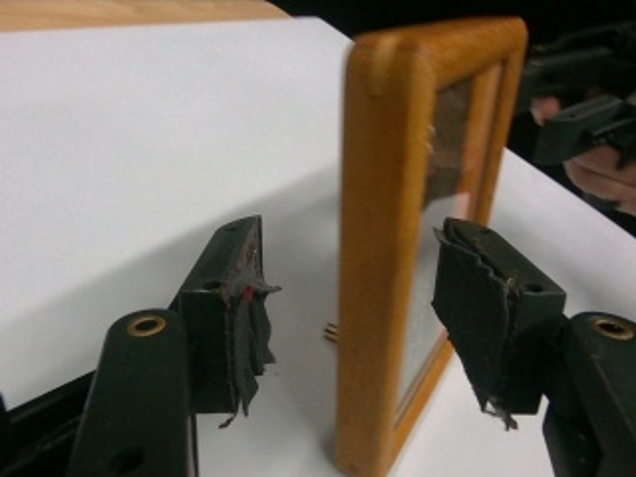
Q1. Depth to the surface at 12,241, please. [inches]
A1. Approximately 7.9 inches.

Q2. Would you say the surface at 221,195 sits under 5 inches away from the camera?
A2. No.

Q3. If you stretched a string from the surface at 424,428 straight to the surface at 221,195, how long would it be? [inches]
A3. Approximately 7.1 inches.

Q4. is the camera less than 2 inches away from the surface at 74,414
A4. No.

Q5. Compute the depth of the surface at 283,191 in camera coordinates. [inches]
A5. Approximately 12.0 inches.

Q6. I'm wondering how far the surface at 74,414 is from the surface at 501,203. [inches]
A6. Approximately 16.5 inches.

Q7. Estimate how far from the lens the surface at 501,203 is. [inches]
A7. Approximately 16.5 inches.

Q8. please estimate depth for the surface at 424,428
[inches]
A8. Approximately 8.6 inches.

